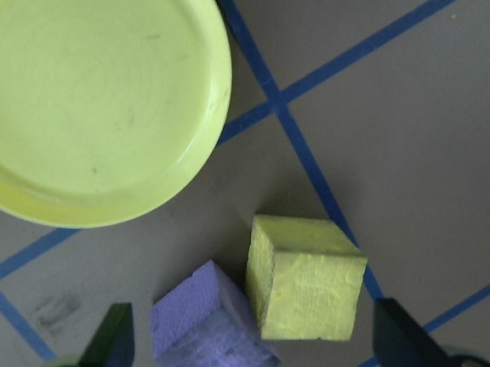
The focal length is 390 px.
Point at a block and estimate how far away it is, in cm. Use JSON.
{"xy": [306, 268], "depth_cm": 23.6}
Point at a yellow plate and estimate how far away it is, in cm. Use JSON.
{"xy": [88, 69], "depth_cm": 24.6}
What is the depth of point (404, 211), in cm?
30.6
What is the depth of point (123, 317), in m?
0.13
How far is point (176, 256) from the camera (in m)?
0.29
